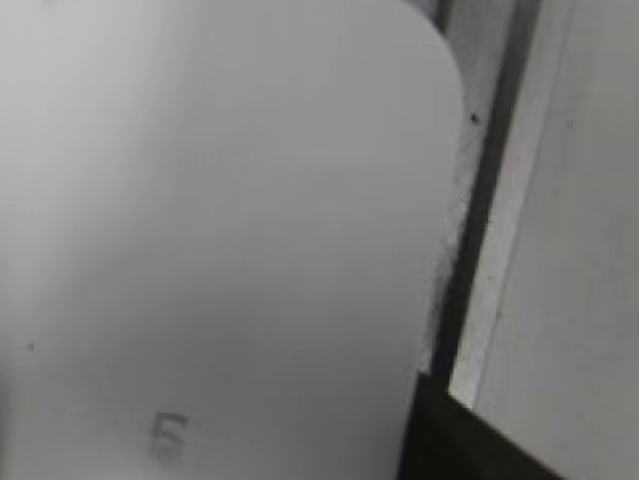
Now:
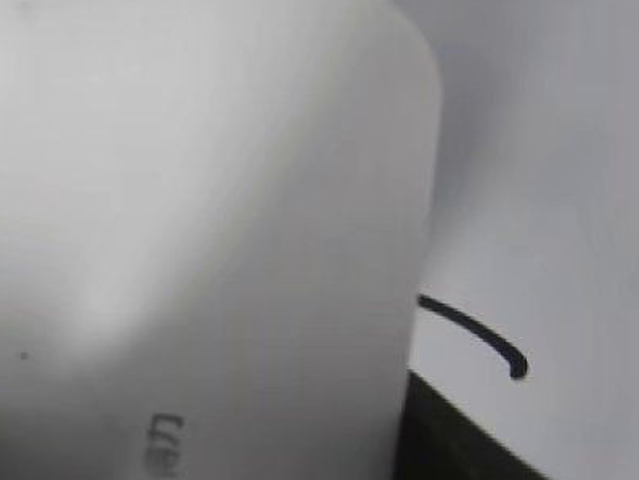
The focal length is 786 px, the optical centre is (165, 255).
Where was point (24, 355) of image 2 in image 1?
moved
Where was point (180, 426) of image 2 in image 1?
moved
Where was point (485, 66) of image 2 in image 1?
out of view
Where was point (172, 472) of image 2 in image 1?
moved
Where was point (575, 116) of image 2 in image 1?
out of view
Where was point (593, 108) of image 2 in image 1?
out of view
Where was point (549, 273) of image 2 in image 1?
out of view
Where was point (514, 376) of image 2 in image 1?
out of view
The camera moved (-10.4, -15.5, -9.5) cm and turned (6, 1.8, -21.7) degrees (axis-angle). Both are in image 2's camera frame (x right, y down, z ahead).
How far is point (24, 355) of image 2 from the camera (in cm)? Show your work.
Match in image 1: it moved, so can't triangulate
Estimated depth ≈ 10.7 cm
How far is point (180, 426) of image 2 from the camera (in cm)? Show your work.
Match in image 1: it moved, so can't triangulate
Estimated depth ≈ 10.7 cm
